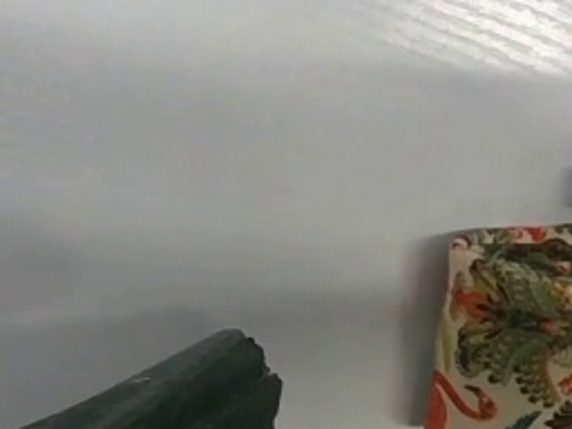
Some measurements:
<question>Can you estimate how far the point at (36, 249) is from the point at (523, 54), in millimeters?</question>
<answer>101 mm.</answer>
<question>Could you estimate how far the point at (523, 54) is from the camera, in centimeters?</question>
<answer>20.2 cm.</answer>
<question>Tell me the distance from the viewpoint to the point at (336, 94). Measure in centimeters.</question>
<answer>18.5 cm.</answer>
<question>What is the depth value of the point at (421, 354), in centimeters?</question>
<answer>20.6 cm.</answer>
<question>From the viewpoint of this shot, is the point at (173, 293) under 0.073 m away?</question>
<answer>No.</answer>
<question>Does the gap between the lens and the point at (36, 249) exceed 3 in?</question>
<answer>Yes.</answer>
